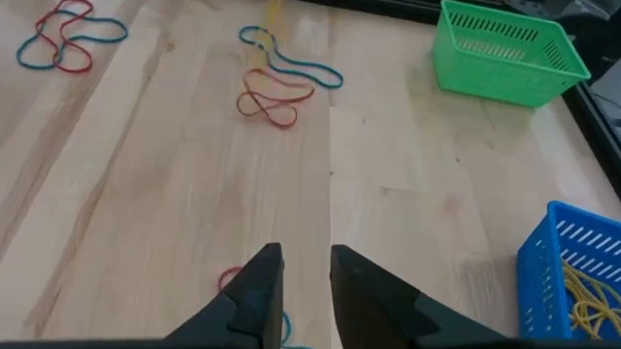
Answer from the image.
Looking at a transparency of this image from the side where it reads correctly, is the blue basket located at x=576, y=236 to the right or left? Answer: right
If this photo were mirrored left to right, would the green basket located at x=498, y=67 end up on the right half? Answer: no
